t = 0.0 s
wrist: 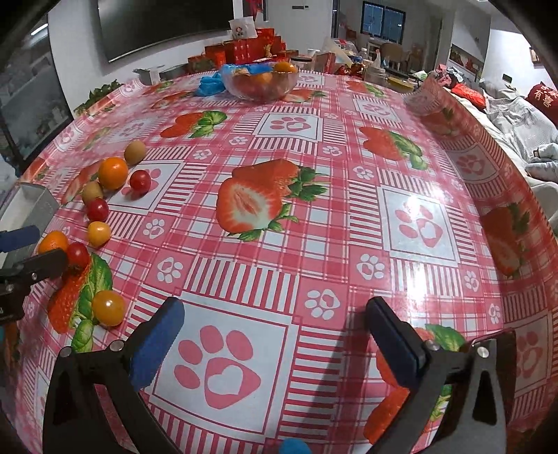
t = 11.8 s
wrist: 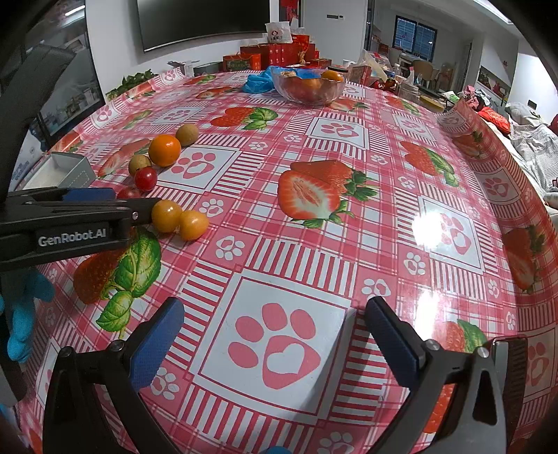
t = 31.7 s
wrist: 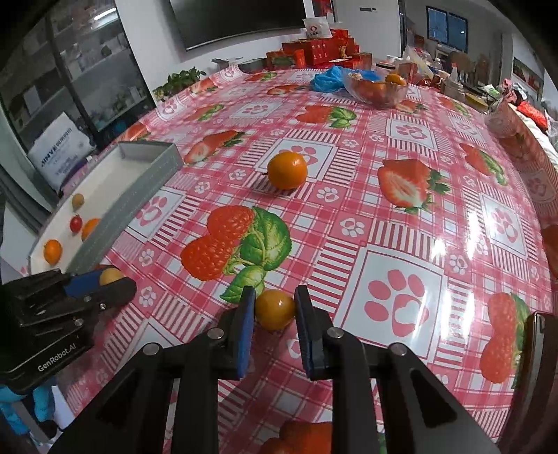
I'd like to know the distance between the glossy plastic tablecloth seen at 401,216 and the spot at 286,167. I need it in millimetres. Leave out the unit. 106
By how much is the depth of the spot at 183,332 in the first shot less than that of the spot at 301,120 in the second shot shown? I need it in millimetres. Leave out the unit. 150
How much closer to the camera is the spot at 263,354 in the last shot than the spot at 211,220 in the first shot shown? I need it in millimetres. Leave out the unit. 31
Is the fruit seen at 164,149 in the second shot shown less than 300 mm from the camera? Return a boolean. true
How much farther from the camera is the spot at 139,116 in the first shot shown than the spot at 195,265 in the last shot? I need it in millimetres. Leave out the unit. 133
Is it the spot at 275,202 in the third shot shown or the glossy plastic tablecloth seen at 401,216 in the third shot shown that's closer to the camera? glossy plastic tablecloth seen at 401,216 in the third shot shown
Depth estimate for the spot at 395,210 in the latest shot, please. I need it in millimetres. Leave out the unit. 160
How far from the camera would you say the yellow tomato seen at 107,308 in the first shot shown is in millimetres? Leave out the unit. 95
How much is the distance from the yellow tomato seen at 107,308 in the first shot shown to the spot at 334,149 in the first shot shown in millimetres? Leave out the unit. 232
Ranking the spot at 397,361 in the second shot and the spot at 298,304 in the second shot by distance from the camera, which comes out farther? spot at 298,304 in the second shot
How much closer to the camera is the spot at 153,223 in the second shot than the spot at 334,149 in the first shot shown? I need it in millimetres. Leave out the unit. 62
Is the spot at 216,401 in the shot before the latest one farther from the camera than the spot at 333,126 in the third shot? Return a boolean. false
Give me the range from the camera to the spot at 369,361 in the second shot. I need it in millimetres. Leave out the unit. 94
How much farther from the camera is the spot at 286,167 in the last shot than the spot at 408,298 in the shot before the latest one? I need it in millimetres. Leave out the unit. 59
